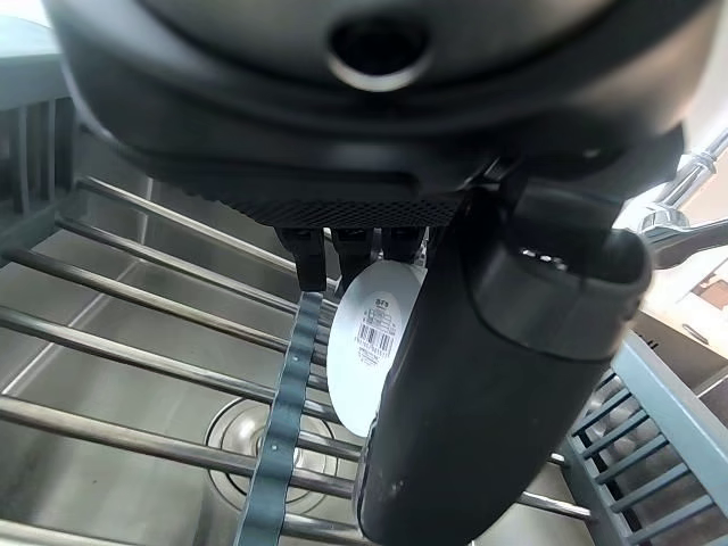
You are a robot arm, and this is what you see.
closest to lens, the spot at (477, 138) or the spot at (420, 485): The spot at (477, 138)
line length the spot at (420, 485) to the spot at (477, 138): 2.6 inches
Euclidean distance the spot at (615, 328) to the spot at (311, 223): 2.7 inches
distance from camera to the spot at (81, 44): 1.7 inches
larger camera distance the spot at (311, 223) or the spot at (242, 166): The spot at (311, 223)
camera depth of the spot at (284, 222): 3.5 inches
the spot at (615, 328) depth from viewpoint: 2.1 inches
